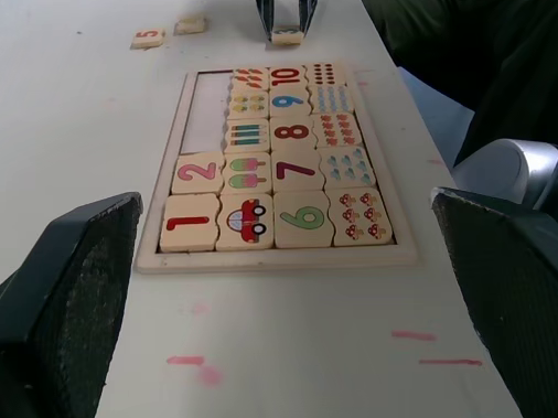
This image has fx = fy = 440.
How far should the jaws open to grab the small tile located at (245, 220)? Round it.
1 in
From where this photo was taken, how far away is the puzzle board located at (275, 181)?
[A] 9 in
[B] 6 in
[A]
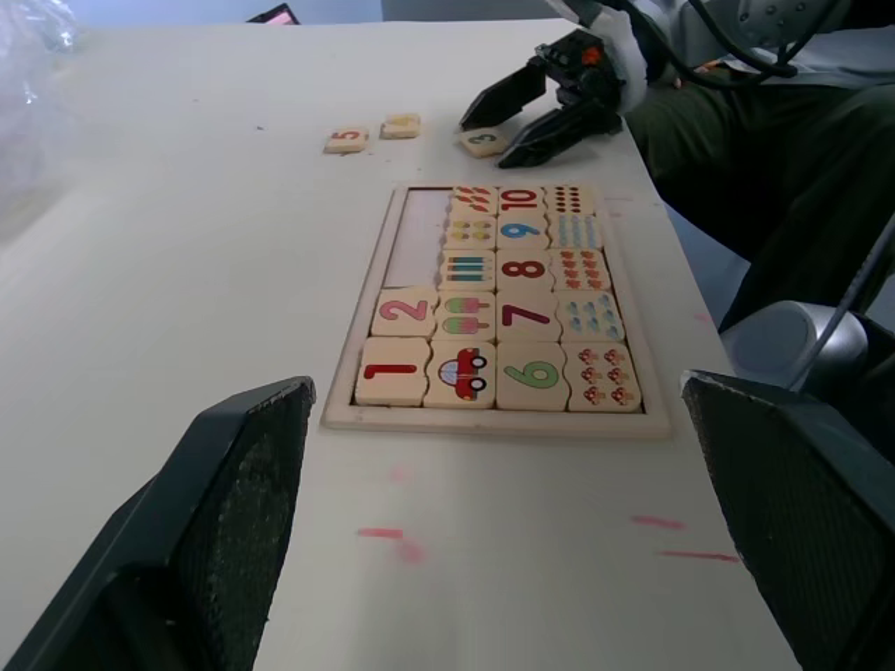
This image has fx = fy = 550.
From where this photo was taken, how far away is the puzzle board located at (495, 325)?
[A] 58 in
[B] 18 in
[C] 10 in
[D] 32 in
[C]
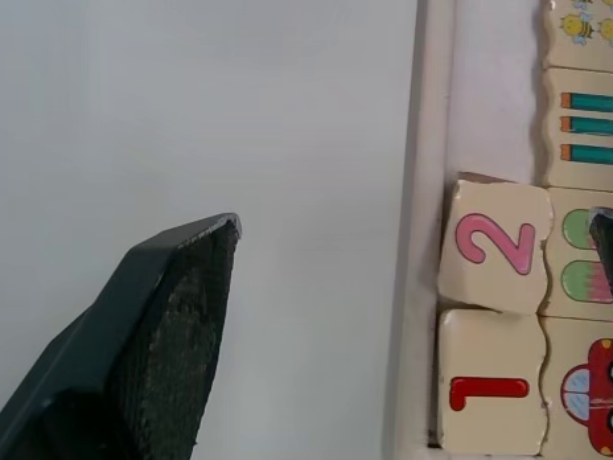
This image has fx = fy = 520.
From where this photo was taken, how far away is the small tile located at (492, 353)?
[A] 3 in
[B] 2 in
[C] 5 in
[C]
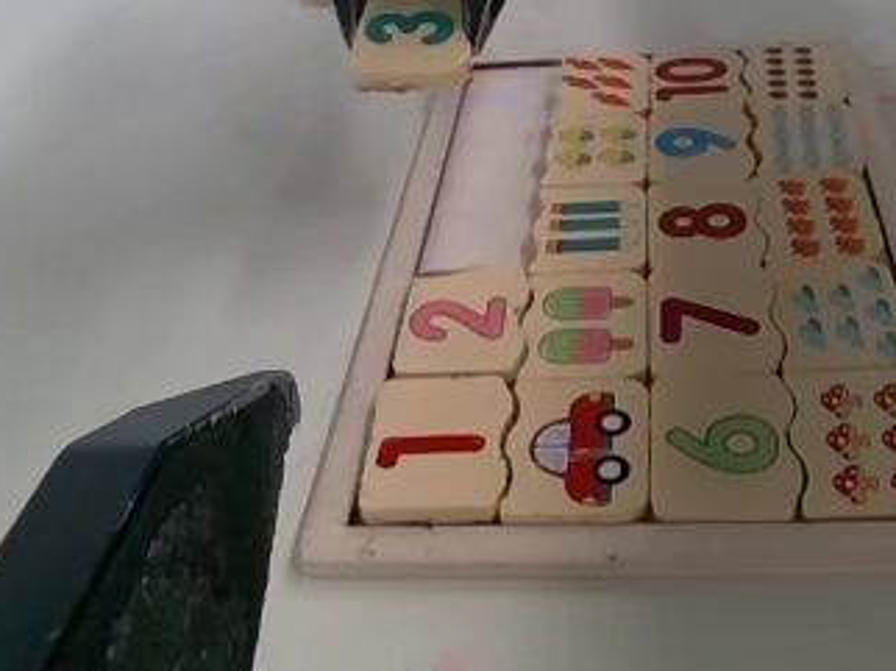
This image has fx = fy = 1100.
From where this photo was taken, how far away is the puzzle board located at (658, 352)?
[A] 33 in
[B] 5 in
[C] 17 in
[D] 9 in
[D]
